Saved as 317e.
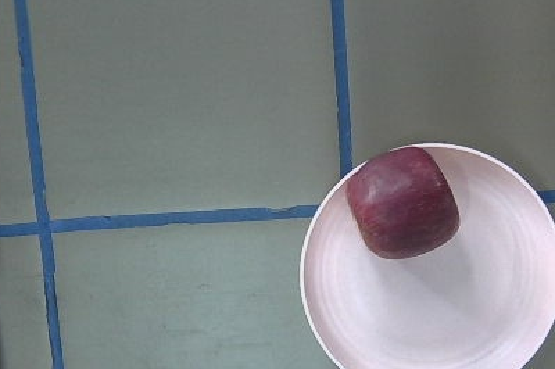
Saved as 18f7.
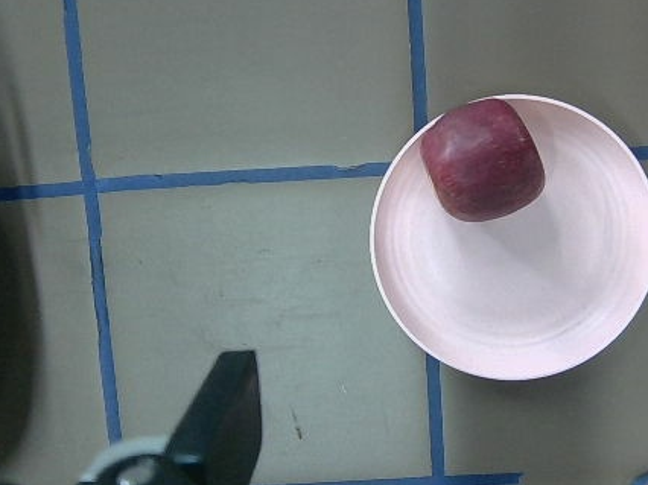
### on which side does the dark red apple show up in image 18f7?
right

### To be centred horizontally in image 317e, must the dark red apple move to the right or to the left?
left

